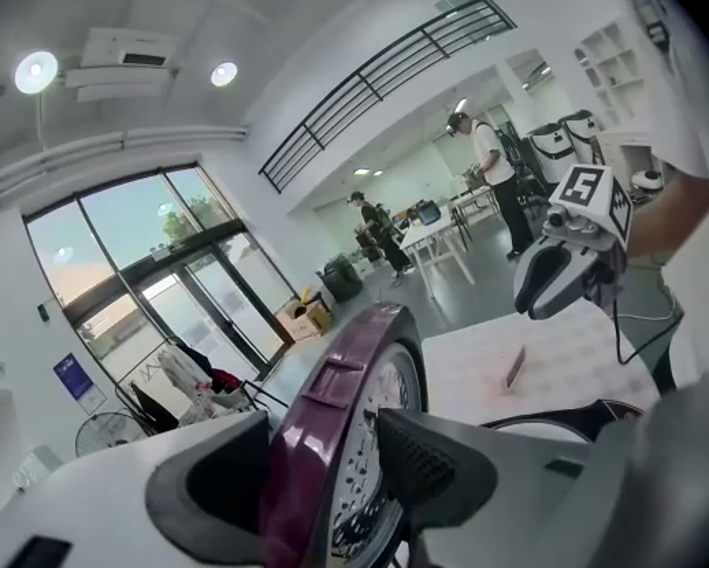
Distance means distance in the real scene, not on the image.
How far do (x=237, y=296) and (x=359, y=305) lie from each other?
7.323 feet

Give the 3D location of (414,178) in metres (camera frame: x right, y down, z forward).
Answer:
(1.831, -3.182, 6.016)

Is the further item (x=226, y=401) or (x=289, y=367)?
(x=289, y=367)

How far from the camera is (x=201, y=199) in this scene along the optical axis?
346.7 cm

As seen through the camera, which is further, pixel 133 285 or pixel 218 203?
pixel 218 203

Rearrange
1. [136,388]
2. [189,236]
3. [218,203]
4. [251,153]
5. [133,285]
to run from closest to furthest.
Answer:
[136,388] → [133,285] → [189,236] → [218,203] → [251,153]

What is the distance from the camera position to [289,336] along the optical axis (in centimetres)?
383.1

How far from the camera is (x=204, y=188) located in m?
3.61

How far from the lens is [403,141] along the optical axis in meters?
4.78

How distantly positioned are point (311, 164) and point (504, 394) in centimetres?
518.5

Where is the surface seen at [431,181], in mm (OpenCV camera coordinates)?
(2367, -3111, 5990)

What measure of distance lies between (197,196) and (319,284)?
3313 millimetres

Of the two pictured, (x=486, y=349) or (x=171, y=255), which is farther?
(x=171, y=255)

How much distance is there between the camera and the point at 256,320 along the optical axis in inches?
136.41

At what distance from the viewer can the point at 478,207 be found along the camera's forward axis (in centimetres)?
412.6

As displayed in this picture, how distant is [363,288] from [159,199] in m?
4.43

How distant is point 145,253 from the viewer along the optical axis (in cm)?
220.5

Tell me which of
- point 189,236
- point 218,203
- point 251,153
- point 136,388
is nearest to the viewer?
point 136,388

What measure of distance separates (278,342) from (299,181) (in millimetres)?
3790

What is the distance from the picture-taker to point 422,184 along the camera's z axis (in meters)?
6.09

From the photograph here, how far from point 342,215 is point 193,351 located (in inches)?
223.48

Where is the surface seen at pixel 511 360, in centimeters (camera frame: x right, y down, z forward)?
(44.9, 20.0, 50.0)

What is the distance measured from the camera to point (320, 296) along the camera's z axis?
13.882 feet
